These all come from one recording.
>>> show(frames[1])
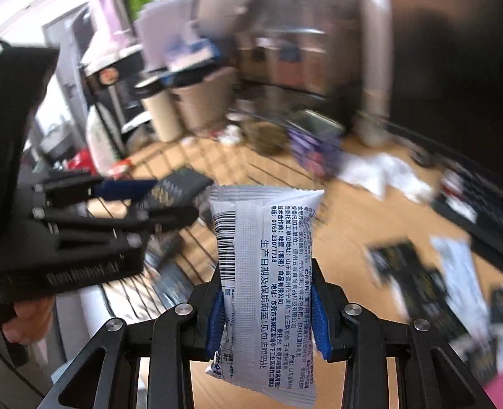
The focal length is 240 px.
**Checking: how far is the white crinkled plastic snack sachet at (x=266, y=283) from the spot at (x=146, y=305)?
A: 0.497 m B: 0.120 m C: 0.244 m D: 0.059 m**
C: 0.244 m

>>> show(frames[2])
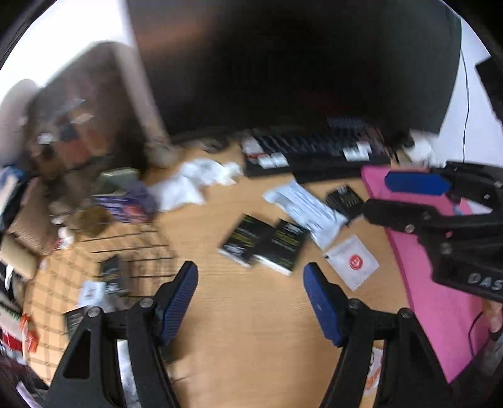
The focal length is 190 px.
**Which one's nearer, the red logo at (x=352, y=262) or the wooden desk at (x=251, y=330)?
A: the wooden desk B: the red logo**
A: the wooden desk

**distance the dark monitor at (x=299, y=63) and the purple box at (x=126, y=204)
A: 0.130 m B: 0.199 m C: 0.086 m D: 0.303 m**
D: 0.303 m

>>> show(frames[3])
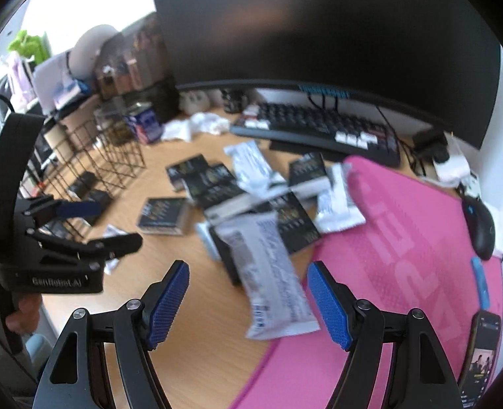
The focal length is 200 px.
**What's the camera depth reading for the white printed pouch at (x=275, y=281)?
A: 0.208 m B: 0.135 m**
B: 0.135 m

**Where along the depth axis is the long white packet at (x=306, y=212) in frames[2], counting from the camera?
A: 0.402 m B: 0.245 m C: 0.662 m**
B: 0.245 m

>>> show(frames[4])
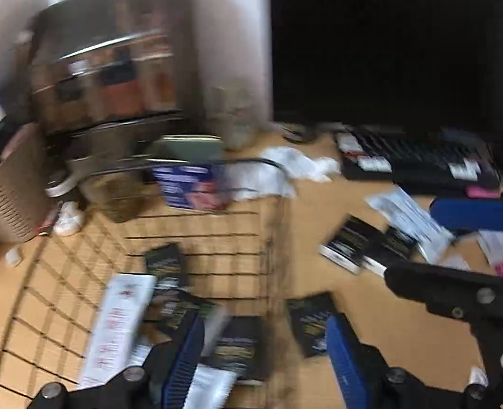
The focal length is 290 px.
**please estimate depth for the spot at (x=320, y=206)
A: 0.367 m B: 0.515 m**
A: 0.367 m

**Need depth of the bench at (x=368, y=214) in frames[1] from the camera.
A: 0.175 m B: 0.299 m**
B: 0.299 m

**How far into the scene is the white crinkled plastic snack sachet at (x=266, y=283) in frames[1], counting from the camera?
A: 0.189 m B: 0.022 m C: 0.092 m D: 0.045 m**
C: 0.092 m

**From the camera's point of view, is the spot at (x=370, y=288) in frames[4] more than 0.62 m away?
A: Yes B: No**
B: No

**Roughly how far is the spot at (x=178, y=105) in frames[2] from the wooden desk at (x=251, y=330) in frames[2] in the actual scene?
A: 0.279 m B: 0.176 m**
A: 0.279 m

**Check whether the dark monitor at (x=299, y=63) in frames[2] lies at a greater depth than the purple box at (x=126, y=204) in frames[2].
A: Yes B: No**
B: No

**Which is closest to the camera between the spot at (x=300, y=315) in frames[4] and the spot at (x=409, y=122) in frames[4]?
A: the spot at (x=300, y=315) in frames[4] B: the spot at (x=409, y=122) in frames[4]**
A: the spot at (x=300, y=315) in frames[4]

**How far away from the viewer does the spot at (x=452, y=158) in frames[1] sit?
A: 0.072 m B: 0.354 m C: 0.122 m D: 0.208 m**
D: 0.208 m

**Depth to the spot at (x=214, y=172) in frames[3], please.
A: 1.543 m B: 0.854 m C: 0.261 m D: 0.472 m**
C: 0.261 m

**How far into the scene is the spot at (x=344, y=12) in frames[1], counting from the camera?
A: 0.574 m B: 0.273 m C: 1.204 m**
B: 0.273 m

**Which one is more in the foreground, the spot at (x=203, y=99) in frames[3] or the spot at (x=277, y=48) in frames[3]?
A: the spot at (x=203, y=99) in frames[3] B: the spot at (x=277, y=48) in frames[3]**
B: the spot at (x=277, y=48) in frames[3]

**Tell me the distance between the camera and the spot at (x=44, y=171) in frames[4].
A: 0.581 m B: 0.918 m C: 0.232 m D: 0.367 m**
D: 0.367 m

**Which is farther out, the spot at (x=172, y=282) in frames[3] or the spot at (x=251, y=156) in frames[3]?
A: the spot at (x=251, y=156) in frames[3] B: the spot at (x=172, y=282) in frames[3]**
A: the spot at (x=251, y=156) in frames[3]

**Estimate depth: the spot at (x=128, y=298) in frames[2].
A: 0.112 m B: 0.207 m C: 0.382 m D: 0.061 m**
B: 0.207 m

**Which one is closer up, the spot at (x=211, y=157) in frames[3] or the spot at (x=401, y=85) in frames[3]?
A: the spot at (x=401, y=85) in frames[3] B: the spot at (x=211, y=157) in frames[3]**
A: the spot at (x=401, y=85) in frames[3]

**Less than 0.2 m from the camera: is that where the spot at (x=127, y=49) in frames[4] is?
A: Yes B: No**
B: No

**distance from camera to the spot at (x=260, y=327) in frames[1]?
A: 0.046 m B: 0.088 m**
B: 0.088 m

